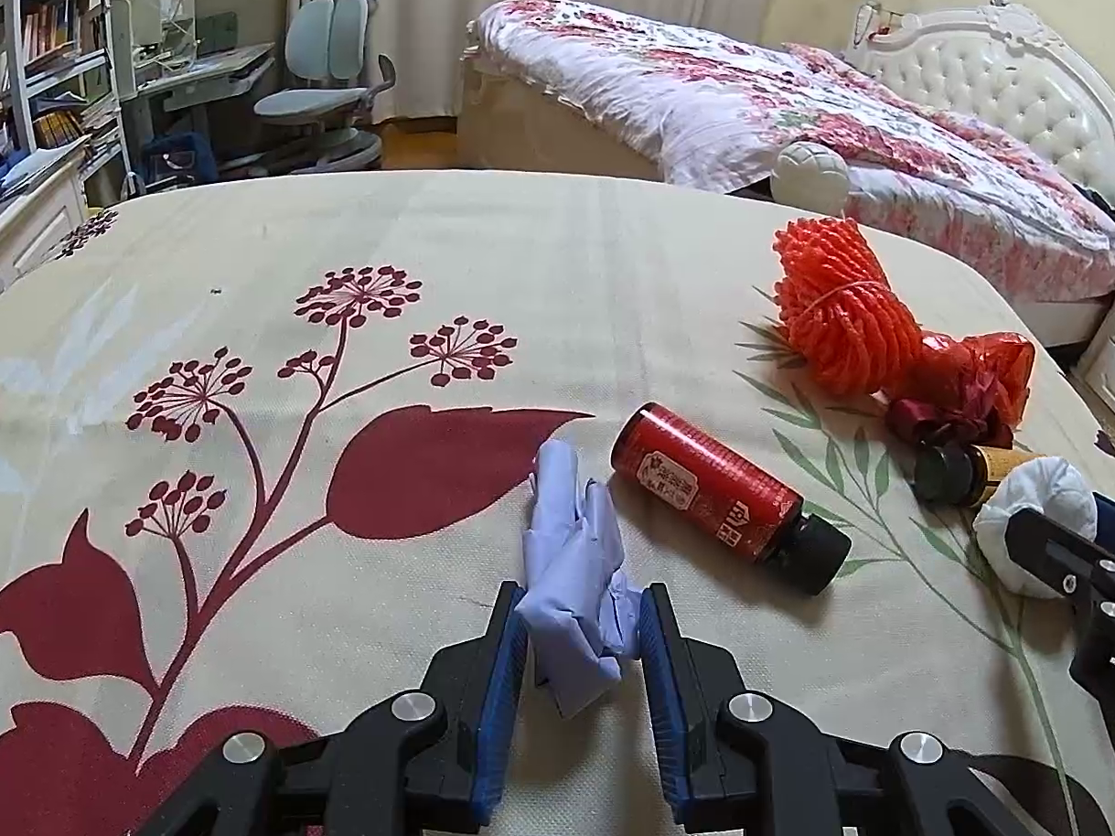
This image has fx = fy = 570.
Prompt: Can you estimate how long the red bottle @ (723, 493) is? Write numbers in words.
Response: seven centimetres

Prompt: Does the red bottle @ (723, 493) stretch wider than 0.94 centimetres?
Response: yes

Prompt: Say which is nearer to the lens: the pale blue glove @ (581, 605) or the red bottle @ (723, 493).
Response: the pale blue glove

